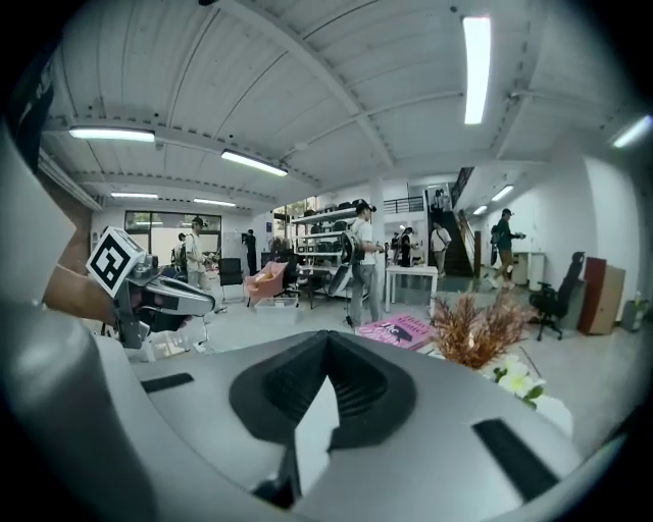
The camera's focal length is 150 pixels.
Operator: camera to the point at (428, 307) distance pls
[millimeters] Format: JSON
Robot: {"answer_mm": 2469}
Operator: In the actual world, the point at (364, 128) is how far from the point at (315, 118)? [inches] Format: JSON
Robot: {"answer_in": 26.2}
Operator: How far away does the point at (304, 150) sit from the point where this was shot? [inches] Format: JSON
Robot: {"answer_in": 93.2}
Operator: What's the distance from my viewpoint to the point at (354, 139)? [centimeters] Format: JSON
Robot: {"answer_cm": 208.5}
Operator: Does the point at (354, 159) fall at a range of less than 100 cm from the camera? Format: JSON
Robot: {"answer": false}
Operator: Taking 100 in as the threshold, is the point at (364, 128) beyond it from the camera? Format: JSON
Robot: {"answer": false}
